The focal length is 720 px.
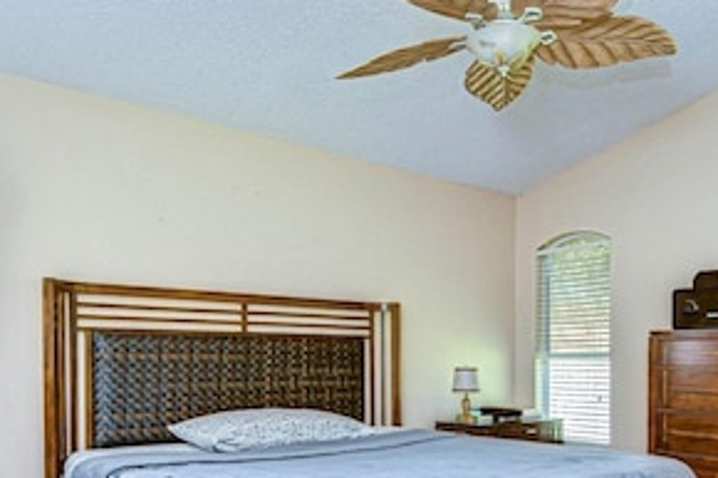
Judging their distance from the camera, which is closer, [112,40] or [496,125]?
[112,40]

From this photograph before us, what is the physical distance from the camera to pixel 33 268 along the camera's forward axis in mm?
3518

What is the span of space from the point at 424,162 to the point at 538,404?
2.06m

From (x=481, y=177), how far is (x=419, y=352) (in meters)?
1.35

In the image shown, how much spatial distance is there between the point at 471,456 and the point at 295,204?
6.60 ft

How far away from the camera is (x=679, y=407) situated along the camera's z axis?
153 inches

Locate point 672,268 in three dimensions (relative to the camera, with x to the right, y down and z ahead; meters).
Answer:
(2.04, 0.20, 4.53)

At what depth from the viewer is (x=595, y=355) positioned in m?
4.92

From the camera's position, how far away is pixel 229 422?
3.48 metres

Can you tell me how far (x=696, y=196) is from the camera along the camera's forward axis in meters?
4.47

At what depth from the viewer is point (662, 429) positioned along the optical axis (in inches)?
156

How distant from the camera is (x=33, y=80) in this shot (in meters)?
3.64

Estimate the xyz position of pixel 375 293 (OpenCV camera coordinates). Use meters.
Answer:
(0.12, 0.38, 4.73)

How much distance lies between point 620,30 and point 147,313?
2653 mm

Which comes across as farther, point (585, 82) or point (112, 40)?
point (585, 82)

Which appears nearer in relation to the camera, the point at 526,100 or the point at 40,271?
the point at 40,271

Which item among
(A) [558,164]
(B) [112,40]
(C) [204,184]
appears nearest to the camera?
(B) [112,40]

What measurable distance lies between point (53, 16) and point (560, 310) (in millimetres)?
3745

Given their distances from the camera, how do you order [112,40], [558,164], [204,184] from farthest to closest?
[558,164] → [204,184] → [112,40]

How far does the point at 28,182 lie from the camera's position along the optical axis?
3570 mm

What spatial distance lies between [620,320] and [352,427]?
84.0 inches

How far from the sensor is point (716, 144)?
4415mm

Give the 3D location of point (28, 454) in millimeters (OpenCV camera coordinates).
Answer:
(-1547, 1026, 3382)
